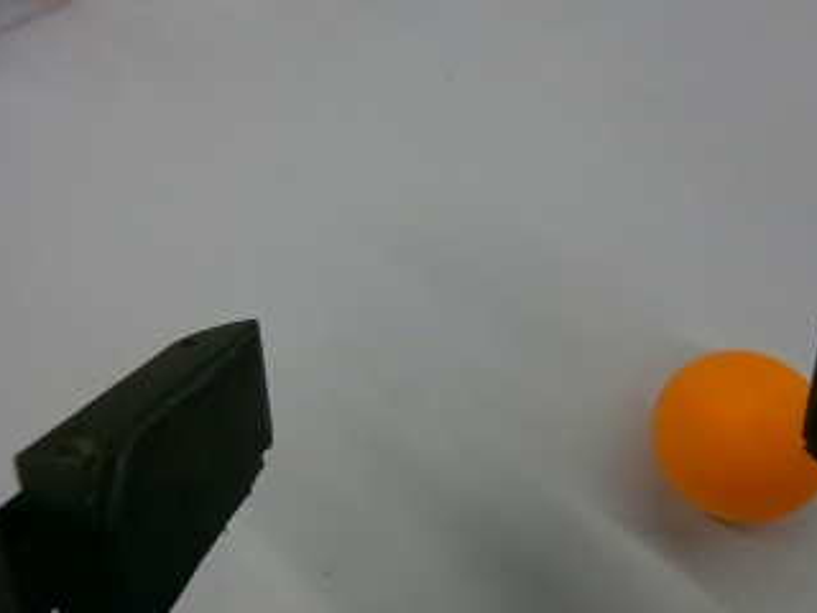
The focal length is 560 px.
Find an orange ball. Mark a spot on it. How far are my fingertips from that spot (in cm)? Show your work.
Where the fingertips would meet: at (533, 338), depth: about 11.2 cm
Orange ball: at (736, 435), depth: about 11.5 cm
Ahead = object depth - fingertip depth = 11.5 - 11.2 = 0.3 cm
Right of the fingertips: about 4.3 cm
Down from the fingertips: about 2.1 cm
Total distance = sqrt(ahead^2 + right^2 + down^2) = sqrt(0.3^2 + 4.3^2 + 2.1^2) = 4.8 cm
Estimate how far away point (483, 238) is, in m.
0.191
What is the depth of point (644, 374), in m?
0.163
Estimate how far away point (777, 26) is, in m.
0.253
